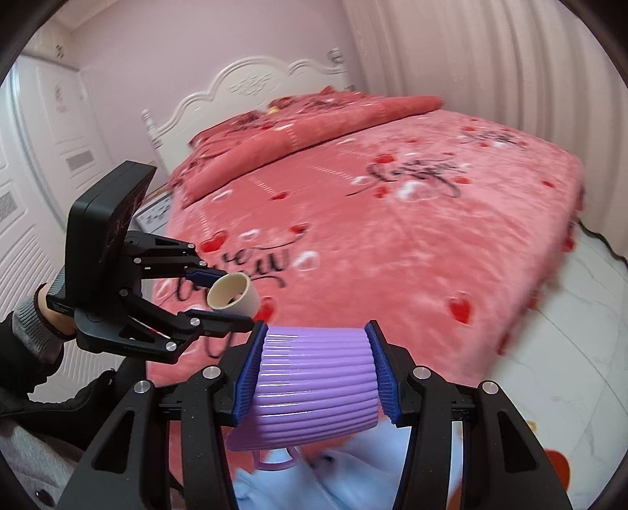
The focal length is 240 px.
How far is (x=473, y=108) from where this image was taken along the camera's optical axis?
1153mm

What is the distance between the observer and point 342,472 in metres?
0.173

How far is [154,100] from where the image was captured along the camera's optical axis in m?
1.290

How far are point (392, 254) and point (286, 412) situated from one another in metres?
0.345

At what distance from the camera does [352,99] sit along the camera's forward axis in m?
1.428

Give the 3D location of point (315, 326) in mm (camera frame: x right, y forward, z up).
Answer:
(3, 324, -82)

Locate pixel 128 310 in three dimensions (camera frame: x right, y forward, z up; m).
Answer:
(-0.133, 0.136, -0.032)

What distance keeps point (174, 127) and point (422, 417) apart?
220.4cm

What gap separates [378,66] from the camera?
1604mm

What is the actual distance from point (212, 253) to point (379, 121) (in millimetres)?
1072

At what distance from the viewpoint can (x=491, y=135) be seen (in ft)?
2.387

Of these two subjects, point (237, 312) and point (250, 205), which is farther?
point (250, 205)

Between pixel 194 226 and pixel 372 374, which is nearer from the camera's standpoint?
pixel 372 374

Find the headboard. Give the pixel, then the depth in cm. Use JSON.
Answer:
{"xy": [251, 90], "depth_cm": 162.1}

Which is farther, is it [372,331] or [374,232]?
[374,232]

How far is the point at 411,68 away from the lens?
136.3cm

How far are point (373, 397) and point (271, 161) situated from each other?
3.367ft

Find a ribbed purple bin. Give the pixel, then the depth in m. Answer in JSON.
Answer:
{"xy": [314, 384], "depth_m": 0.091}

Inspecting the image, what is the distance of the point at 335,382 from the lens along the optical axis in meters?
0.091
